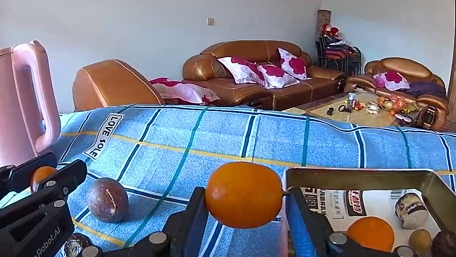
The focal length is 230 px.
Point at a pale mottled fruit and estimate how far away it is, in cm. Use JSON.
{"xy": [411, 211], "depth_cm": 18.5}
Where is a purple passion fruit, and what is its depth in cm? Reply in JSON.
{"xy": [106, 200], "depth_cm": 19.1}
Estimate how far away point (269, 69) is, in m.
2.500
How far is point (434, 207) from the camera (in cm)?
20.8
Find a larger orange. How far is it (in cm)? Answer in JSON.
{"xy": [243, 195], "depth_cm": 10.3}
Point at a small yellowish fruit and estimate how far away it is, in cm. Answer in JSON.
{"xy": [420, 240], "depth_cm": 15.7}
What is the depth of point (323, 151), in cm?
29.1
